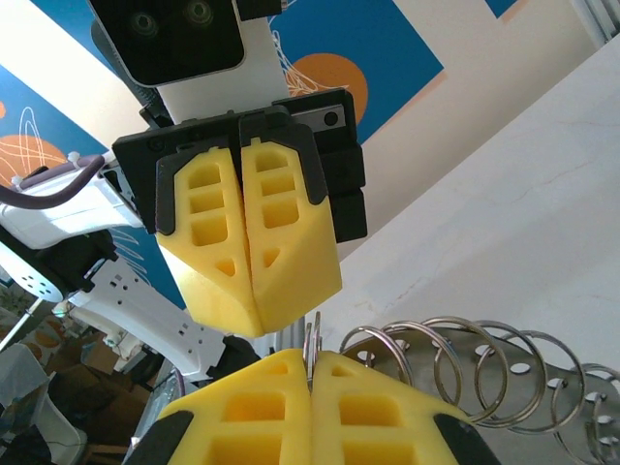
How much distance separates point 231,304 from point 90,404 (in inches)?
129.51

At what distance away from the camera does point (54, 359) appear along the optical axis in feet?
10.003

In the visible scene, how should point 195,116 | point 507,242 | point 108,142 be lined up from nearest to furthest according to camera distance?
point 195,116 < point 507,242 < point 108,142

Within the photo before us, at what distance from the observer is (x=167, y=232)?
0.362 feet

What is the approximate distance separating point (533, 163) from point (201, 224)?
1.812ft

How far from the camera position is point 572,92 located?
0.569 m

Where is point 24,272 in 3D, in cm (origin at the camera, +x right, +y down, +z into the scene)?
(-30.1, 4.3, 40.0)

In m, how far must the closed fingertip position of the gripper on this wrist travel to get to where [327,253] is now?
0.034

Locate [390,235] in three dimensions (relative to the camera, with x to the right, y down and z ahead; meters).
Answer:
(0.149, 0.006, 0.684)

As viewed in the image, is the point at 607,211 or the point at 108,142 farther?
the point at 108,142

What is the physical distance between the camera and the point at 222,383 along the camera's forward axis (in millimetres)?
73

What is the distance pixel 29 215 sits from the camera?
0.357 meters

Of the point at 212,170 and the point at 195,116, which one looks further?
the point at 195,116

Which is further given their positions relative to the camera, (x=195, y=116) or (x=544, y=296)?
(x=544, y=296)

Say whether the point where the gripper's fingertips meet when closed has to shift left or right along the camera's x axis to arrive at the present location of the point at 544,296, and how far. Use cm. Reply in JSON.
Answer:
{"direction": "right", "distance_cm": 24.2}

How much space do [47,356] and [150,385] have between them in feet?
6.871

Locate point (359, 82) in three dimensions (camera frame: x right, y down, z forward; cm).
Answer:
(9.1, -26.3, 66.7)

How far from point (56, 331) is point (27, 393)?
1.412 m

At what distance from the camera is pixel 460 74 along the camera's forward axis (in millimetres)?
664

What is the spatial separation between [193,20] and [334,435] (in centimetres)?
12.4

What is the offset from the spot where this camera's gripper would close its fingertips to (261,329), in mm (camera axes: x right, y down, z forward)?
(-14, -8, 6)

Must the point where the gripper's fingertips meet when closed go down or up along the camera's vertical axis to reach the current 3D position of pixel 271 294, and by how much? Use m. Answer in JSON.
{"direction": "up", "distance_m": 0.018}

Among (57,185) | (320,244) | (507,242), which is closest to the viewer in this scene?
(320,244)

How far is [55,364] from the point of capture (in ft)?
9.690

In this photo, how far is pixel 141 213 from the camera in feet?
0.529

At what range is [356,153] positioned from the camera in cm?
16.6

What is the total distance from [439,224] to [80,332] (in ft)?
11.258
